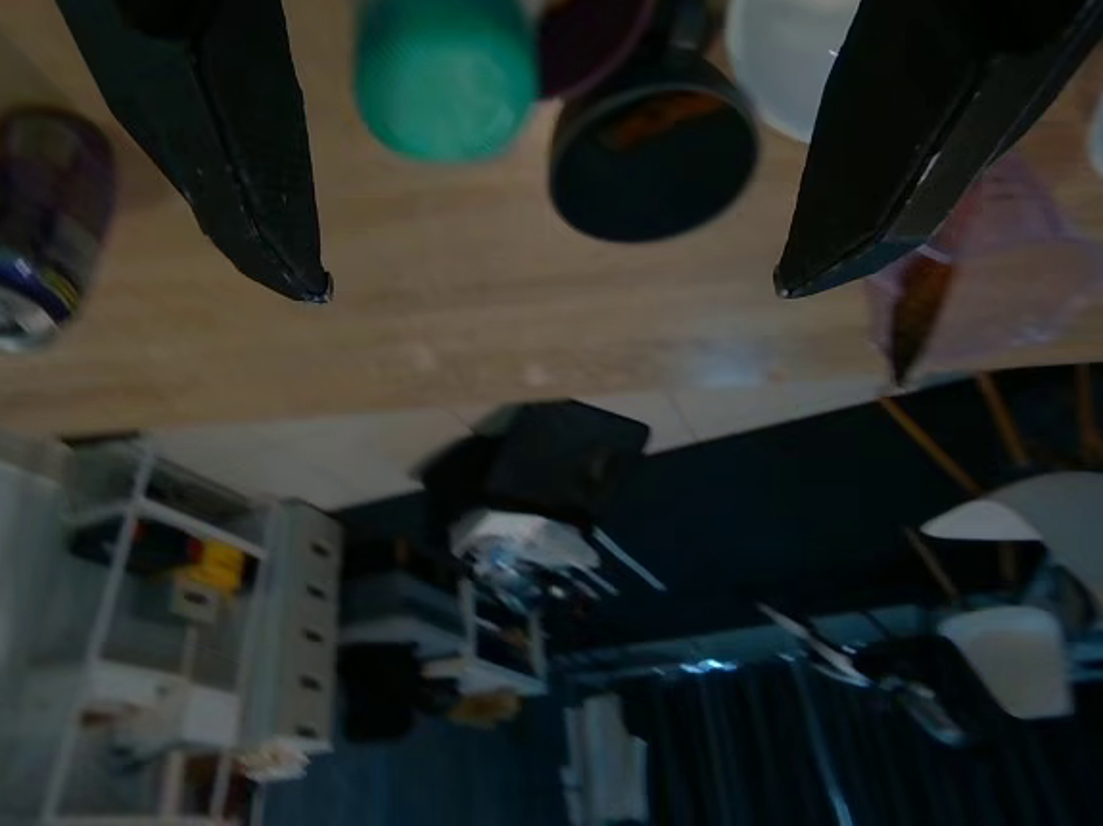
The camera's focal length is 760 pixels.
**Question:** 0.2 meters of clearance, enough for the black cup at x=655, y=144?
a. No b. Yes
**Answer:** b. Yes

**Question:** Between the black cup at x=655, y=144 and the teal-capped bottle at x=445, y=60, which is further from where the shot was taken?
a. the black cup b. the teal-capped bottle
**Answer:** a. the black cup

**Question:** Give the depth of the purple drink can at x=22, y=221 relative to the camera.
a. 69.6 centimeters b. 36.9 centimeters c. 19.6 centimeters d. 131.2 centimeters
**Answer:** b. 36.9 centimeters

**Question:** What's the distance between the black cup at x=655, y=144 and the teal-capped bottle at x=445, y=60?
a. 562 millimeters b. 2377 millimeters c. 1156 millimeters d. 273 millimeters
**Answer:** d. 273 millimeters

